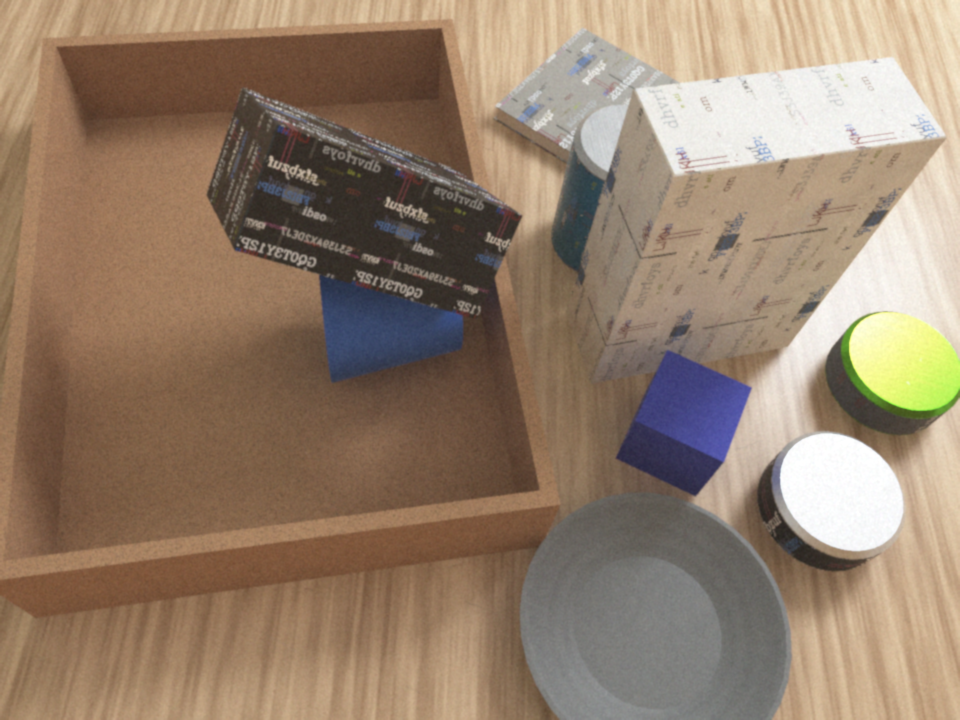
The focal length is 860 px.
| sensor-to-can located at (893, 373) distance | 58.7 centimeters. |
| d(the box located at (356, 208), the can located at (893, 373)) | 38.1 centimeters. |
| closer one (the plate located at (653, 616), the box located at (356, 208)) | The box. |
